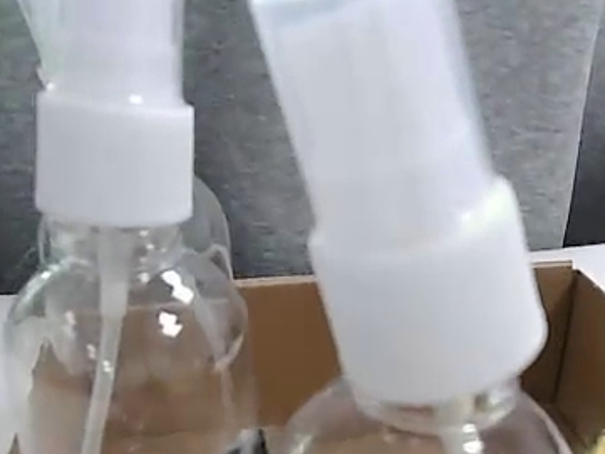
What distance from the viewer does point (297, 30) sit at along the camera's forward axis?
0.228ft

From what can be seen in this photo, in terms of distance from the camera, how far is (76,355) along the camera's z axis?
0.422 ft

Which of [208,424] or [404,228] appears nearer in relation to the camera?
[404,228]

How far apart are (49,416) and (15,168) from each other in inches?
9.20

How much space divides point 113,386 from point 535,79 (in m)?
0.27

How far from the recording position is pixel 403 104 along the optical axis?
70mm

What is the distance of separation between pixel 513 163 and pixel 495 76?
0.134 feet

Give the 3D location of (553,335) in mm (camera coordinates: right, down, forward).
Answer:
(79, 34, 234)

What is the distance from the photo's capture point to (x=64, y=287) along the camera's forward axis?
0.13 meters

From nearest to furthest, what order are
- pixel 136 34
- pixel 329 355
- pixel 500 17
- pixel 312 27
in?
1. pixel 312 27
2. pixel 136 34
3. pixel 329 355
4. pixel 500 17

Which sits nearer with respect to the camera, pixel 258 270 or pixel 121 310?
pixel 121 310

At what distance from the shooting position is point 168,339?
12.8cm

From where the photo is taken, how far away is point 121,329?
12.6 cm

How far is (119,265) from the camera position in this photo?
0.12 meters

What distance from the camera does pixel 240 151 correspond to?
0.33 meters

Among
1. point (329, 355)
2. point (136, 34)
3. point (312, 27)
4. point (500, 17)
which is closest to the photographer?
point (312, 27)

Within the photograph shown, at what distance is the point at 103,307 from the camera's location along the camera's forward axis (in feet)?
0.41

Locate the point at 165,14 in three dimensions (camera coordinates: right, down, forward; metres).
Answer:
(-0.020, -0.031, 0.115)

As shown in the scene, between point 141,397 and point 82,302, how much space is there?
0.064ft

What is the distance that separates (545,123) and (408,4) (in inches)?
11.84

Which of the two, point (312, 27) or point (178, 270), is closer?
point (312, 27)

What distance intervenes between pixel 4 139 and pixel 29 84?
0.03 metres

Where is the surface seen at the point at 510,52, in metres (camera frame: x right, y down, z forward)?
(0.091, -0.076, 0.337)
